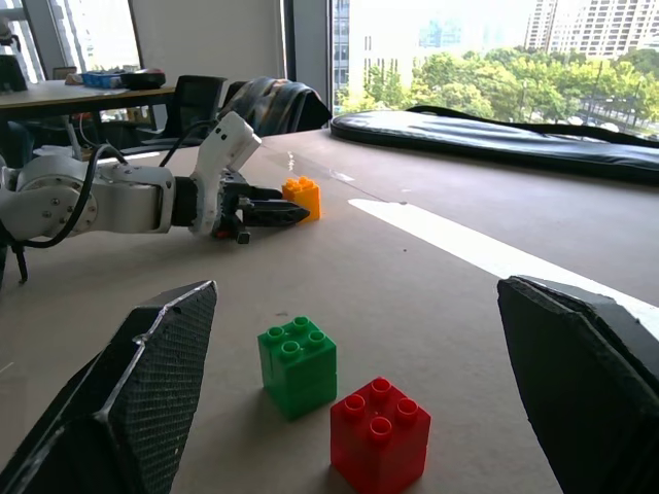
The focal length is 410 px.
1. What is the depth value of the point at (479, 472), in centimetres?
18.8 centimetres
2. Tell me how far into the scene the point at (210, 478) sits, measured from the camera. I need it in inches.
7.5 inches
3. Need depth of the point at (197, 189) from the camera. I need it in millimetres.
376 millimetres
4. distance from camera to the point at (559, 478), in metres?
0.075 metres
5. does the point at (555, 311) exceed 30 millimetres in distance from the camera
yes
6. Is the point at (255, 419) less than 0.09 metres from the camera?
no
